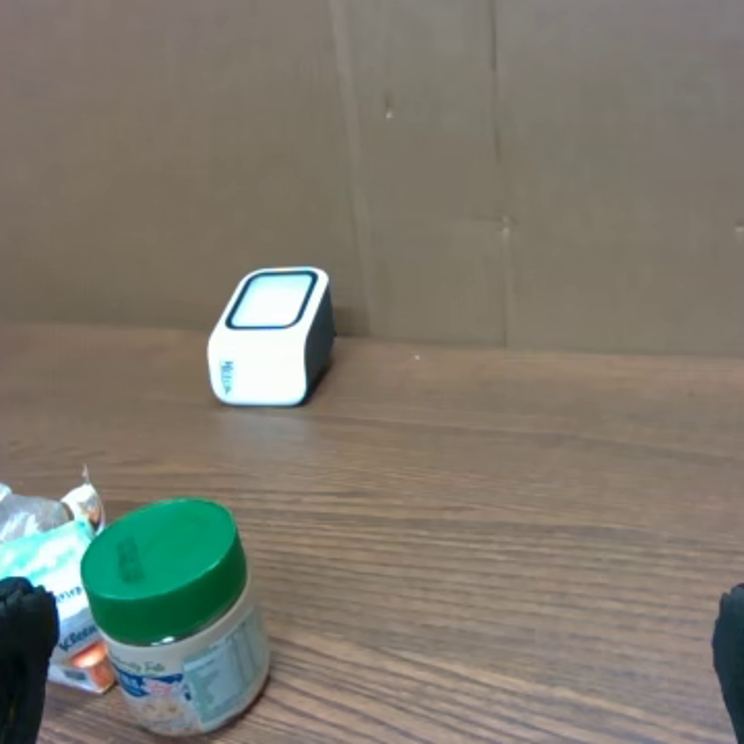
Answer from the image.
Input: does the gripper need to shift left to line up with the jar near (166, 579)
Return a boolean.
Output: True
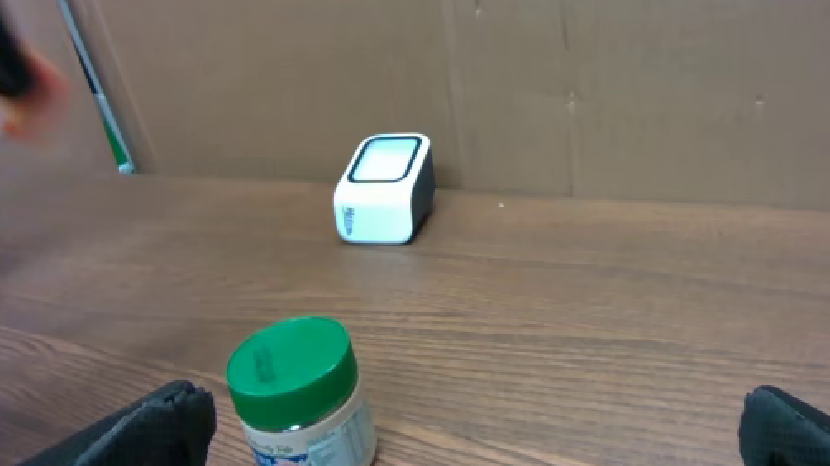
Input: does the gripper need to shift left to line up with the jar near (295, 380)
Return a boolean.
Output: True
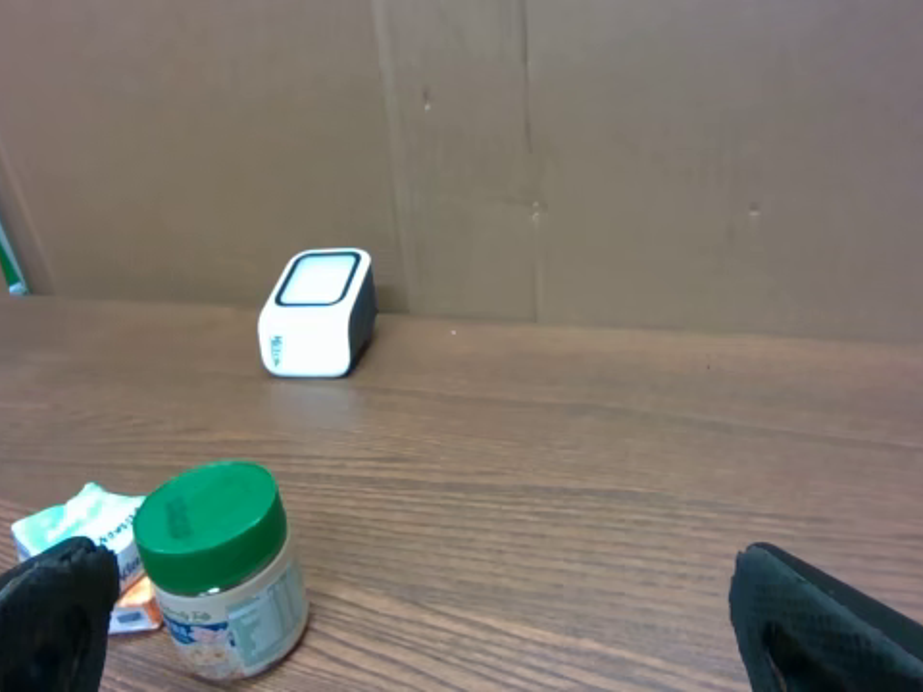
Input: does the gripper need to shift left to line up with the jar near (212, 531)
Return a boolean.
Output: True
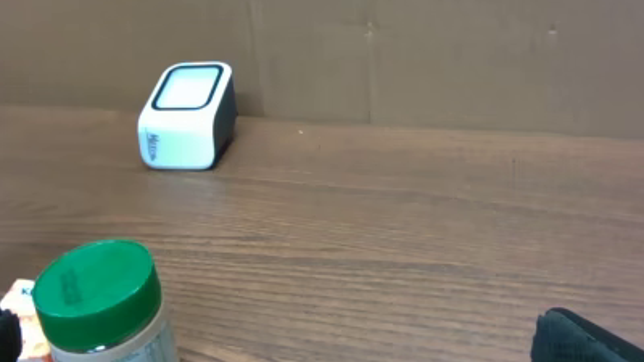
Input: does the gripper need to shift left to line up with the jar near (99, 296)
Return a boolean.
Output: True
